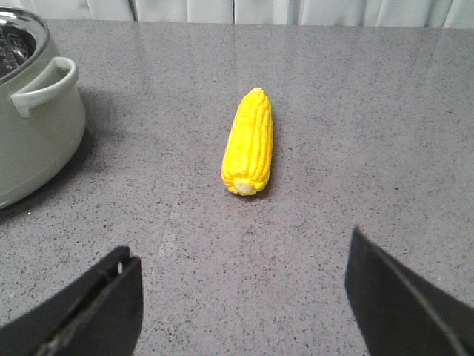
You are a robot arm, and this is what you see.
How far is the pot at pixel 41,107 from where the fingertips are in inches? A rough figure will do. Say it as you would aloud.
Twelve inches

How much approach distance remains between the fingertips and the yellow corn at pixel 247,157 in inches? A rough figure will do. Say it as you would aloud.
Ten inches

